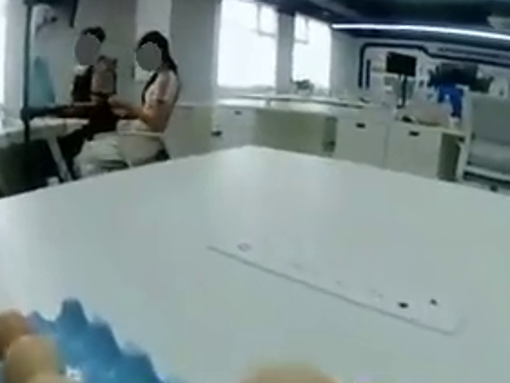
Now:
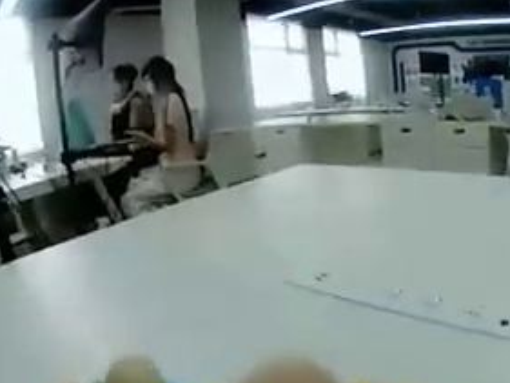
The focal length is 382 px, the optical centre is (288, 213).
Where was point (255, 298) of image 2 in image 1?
[186, 260]
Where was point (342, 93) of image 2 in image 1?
[304, 81]
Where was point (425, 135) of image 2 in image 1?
[379, 133]
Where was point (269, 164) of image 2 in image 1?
[223, 143]
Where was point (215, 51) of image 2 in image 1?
[185, 25]
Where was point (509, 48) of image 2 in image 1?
[478, 60]
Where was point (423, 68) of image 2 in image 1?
[389, 67]
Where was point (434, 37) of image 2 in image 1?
[405, 39]
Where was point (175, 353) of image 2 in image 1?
[109, 299]
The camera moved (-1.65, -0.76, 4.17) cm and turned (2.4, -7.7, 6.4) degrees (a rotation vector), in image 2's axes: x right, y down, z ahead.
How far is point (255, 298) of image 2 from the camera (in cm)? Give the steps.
Match in image 1: (186, 260)
Lens distortion: small
With the camera's turn undone = (186, 260) rotated by (-2.4, 7.7, -6.4) degrees = (245, 283)
Shift in y = 283 - 298 = -15 px
Pixels from centre = 283 - 213 = 70 px
Depth = (focal length * move down - pixels from centre * move ahead) / shift = (382 * (-0.76) - 70 * 4.17) / (-15) = (-290.32 - 291.9) / (-15) = -582.22 / (-15) = 38.8 cm
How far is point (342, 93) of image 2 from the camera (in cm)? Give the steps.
Match in image 1: (304, 81)
Lens distortion: too large to triangulate
Depth by eye ~ 609.2 cm
